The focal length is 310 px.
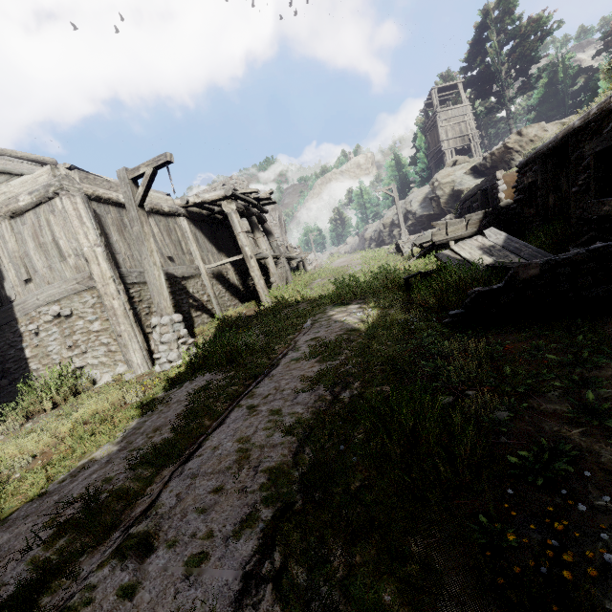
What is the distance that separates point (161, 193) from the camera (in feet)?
39.9

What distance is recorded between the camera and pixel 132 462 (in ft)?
11.1

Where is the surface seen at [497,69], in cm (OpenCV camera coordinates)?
(1838, -2268, 2933)

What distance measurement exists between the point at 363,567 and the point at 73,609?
6.00 ft

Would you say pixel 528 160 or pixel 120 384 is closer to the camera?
pixel 120 384

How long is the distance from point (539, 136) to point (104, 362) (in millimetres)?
25530

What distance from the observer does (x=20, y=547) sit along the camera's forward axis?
2.54 meters

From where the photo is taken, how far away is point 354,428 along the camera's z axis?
2900mm

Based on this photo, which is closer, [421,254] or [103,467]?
[103,467]

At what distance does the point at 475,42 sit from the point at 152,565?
4535 cm

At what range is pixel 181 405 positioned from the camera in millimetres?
4570

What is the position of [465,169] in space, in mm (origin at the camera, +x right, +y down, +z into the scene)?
(12073, -10333, 23203)

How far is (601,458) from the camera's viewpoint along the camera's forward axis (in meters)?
2.03

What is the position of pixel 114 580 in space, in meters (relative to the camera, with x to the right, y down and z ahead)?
(-1.26, 1.80, 2.01)

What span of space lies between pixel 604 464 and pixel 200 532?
2.75 metres

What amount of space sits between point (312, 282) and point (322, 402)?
1193cm

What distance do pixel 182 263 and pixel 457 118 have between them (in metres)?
31.1

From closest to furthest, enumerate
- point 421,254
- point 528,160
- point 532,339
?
point 532,339 → point 528,160 → point 421,254

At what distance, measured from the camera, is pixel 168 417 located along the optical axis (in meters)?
4.29

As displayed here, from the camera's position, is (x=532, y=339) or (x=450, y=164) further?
(x=450, y=164)

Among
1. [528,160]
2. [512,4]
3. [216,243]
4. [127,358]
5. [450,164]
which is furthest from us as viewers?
[512,4]

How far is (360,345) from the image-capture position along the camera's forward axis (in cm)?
477

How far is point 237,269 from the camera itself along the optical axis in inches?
634
